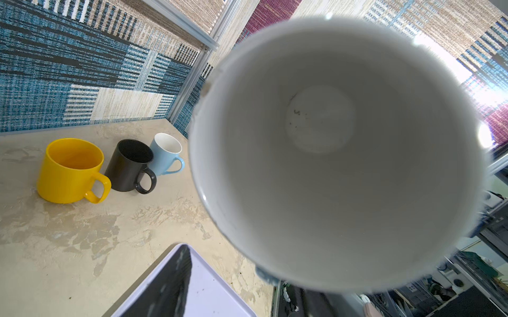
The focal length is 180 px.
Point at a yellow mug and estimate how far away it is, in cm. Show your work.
Pixel: (70, 169)
Edges: (73, 138), (73, 202)
Span in pixels = 202 - 138 = 64 px
Real span ≈ 11.8 cm
Distance = focal length * real span / span in pixels = 180 * 11.8 / 64 = 33.2 cm
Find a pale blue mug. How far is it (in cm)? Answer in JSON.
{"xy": [166, 153], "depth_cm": 49.0}
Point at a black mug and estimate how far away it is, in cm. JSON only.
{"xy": [130, 164], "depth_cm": 39.6}
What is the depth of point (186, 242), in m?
0.449
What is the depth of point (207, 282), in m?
0.409
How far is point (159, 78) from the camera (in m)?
0.681
